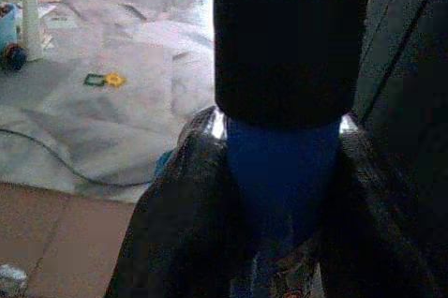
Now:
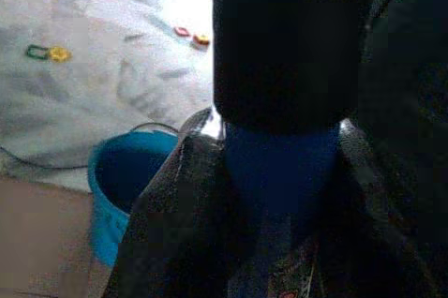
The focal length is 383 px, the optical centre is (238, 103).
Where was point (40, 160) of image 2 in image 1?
[109, 179]
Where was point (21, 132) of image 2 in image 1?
[88, 155]
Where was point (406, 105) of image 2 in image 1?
out of view
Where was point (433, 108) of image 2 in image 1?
out of view
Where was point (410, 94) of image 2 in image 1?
out of view
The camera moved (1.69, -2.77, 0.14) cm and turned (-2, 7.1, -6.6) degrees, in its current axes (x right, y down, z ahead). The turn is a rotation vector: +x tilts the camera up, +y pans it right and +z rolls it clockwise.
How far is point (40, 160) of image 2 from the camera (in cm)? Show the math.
Match in image 1: (109, 179)
Lens distortion: small
Without the rotation = (109, 179) rotated by (2, -7.1, 6.6) degrees = (47, 150)
Shift in y = 150 - 160 = -10 px
Pixels from centre = 150 - 103 = 47 px
Depth = (focal length * move down - pixels from centre * move ahead) / shift = (383 * (-2.77) - 47 * 0.14) / (-10) = (-1060.91 - 6.58) / (-10) = -1067.49 / (-10) = 106.7 cm
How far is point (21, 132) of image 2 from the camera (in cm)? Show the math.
Match in image 1: (88, 155)
Lens distortion: small
Without the rotation = (88, 155) rotated by (2, -7.1, 6.6) degrees = (26, 123)
Shift in y = 123 - 132 = -9 px, too small to triangulate
Depth by eye ~ 109.9 cm
